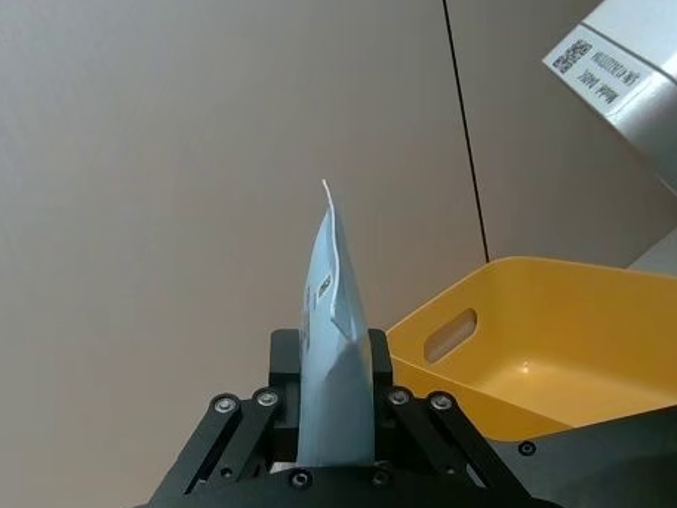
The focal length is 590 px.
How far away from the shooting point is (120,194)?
352mm

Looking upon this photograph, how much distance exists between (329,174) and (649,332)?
313 millimetres

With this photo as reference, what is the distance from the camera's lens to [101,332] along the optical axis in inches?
14.13

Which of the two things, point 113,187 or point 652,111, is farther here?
point 113,187

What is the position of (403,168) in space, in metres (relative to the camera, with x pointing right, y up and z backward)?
(0.055, 0.074, -0.503)

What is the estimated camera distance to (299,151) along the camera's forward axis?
432 millimetres

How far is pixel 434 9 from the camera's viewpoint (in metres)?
0.50

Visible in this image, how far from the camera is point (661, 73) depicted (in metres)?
0.09

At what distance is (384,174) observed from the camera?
490 mm

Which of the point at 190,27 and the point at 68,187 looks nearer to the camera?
the point at 68,187

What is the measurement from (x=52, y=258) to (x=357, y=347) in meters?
0.26

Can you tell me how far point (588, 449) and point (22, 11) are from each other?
0.33 m

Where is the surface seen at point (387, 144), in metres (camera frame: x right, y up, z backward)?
(0.040, 0.091, -0.487)

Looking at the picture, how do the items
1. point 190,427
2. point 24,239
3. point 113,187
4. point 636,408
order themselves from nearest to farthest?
point 24,239, point 113,187, point 190,427, point 636,408

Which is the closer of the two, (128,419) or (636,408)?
(128,419)

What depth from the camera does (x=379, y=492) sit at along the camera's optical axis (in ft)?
0.37

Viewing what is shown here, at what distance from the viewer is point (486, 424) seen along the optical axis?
41.5cm

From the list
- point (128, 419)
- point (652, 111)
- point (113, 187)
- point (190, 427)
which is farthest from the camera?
point (190, 427)

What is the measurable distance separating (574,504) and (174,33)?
32.8cm

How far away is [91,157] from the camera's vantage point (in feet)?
1.11

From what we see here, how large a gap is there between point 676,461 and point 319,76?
34.4cm

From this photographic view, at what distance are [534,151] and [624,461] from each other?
498mm

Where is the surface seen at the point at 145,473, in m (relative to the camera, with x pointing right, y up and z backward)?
(-0.132, -0.150, -0.394)
